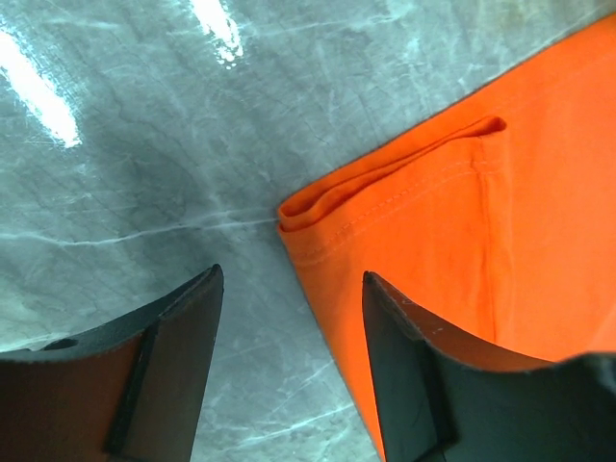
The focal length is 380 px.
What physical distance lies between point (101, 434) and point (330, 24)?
13.6 cm

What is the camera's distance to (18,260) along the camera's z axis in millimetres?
129

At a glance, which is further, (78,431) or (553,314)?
(553,314)

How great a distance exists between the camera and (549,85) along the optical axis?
17.3 centimetres

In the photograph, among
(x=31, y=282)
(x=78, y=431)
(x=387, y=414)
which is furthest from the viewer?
(x=31, y=282)

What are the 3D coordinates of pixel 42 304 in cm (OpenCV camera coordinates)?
(-9.8, 2.6, 13.8)

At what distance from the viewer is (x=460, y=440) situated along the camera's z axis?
0.06 meters

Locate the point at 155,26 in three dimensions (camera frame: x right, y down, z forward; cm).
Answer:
(-4.7, -6.4, 11.6)

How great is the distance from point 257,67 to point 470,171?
107 millimetres

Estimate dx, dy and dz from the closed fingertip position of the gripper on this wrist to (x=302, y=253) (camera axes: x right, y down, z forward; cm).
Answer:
(0.4, -0.9, 1.3)

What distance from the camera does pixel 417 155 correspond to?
163 millimetres

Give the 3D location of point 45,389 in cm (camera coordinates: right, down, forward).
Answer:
(-3.5, 2.1, 5.0)

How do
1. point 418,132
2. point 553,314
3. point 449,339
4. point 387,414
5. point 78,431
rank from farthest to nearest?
point 553,314
point 418,132
point 387,414
point 449,339
point 78,431

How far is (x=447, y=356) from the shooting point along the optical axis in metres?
0.07

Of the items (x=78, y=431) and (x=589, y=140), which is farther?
(x=589, y=140)

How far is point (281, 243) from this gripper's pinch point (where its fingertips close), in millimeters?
19

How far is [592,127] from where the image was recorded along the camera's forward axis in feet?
0.63

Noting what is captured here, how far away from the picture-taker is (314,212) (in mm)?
155

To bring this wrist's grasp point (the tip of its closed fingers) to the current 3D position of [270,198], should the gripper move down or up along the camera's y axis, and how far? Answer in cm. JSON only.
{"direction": "up", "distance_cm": 3.2}

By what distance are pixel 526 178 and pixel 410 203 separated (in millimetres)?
68

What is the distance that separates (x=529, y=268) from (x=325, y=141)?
0.15 metres

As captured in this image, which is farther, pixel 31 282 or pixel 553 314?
pixel 553 314

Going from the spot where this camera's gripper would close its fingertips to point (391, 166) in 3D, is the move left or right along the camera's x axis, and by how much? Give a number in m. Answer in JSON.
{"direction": "right", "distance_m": 0.042}

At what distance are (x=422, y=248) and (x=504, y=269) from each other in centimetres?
6.0

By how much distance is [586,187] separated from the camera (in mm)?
209

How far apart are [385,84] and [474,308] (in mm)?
139

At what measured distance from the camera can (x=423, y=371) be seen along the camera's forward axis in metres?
0.07
